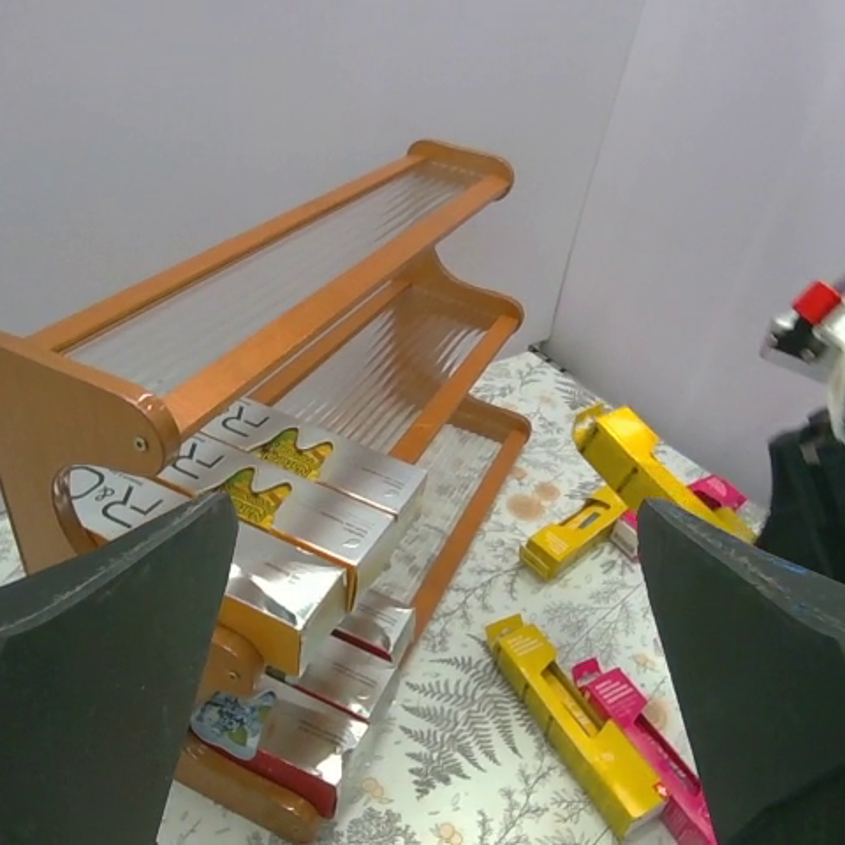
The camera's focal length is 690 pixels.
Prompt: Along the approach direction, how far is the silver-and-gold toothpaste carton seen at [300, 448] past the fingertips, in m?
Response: 0.187 m

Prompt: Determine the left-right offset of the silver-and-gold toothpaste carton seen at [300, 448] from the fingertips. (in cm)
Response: Left 8.8 cm

